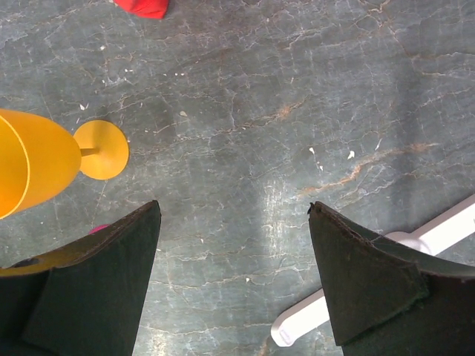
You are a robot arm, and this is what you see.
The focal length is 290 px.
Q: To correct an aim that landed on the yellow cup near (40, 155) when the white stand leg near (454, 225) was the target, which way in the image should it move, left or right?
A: right
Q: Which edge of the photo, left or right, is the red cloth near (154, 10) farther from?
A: right
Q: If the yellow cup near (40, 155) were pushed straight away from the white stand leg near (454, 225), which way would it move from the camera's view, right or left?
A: left
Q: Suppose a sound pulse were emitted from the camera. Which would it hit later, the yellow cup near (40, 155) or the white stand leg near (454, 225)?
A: the white stand leg
